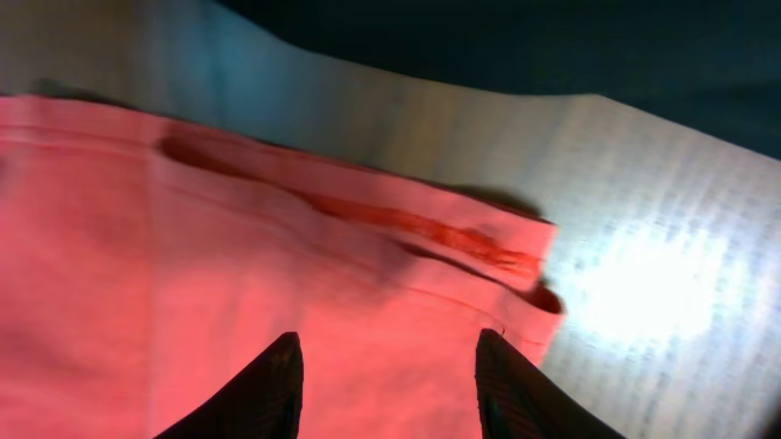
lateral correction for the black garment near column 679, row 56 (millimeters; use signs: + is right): 82
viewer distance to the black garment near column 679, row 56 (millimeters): 110
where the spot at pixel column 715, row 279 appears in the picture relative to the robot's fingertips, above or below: above
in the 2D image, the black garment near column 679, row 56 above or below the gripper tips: above
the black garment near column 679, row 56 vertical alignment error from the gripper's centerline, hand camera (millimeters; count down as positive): -67
